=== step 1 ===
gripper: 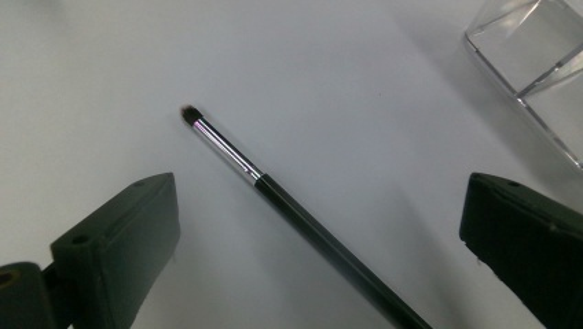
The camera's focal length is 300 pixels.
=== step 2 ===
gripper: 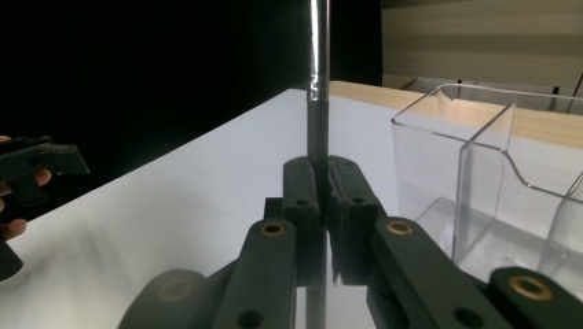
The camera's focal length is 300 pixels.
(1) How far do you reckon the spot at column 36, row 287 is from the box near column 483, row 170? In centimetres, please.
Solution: 37.8
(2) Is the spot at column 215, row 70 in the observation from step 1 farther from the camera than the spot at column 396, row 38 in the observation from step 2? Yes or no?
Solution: no
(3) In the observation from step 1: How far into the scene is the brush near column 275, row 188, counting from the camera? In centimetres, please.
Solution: 12.5
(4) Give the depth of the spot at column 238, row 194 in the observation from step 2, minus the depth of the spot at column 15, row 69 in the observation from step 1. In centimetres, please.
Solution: 16.5
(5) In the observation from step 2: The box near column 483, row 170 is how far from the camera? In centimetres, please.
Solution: 14.1
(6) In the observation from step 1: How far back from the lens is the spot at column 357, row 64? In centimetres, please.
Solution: 14.8
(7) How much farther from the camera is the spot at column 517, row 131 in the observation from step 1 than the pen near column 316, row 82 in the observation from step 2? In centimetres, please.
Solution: 4.4
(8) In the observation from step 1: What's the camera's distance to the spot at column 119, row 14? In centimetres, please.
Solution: 17.0
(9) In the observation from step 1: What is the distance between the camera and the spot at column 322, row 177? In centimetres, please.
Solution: 13.0
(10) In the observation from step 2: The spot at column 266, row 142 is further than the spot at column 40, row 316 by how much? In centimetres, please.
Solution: 15.8
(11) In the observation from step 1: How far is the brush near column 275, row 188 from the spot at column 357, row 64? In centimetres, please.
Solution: 7.6
